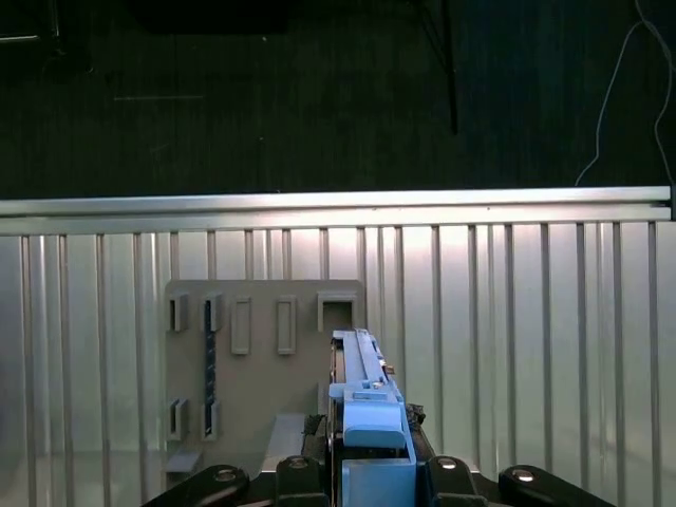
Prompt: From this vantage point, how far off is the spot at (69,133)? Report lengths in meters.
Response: 1.238 m

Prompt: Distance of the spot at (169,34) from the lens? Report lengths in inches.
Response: 48.7 in

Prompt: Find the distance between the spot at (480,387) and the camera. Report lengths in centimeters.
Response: 45.0 cm

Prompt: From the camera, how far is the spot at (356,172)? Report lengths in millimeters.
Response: 1256 mm

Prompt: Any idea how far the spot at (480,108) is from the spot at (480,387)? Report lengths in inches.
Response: 41.4 in

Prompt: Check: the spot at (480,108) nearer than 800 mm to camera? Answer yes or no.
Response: no

